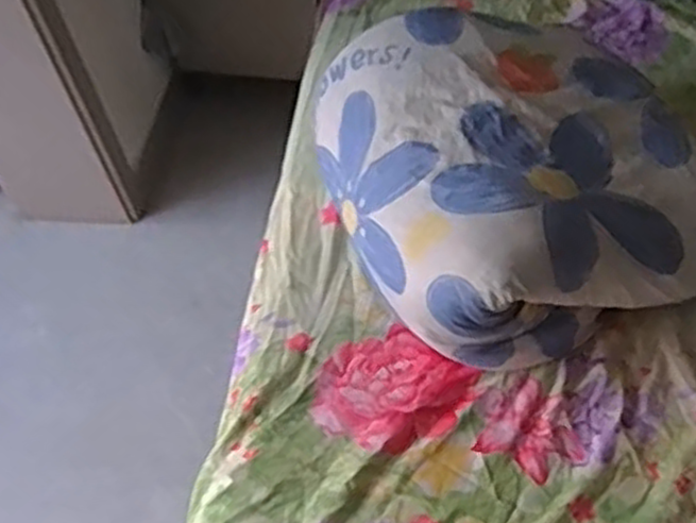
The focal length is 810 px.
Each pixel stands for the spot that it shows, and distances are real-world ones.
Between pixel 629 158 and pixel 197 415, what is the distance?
3.019 ft

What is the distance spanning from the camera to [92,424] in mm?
1622

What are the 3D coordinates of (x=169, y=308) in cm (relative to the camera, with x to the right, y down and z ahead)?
(-35.4, 10.1, 173.1)

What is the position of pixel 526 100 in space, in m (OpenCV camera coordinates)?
(0.246, -0.219, 1.105)

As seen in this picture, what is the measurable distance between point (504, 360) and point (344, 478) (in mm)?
255

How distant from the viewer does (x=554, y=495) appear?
38.32 inches

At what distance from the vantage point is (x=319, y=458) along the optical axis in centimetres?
104.4

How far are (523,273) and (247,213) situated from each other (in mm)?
979

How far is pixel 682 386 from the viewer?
104.1cm

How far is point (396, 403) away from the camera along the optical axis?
107.4cm

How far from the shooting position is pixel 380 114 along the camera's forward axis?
1136mm

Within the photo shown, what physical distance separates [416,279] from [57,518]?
0.916 m

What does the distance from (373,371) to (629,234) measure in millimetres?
390

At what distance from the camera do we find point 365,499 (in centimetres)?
99.9

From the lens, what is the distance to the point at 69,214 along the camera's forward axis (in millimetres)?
1921

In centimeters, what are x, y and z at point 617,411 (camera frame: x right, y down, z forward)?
(35.9, 20.0, 103.0)

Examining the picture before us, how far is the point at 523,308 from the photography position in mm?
1016
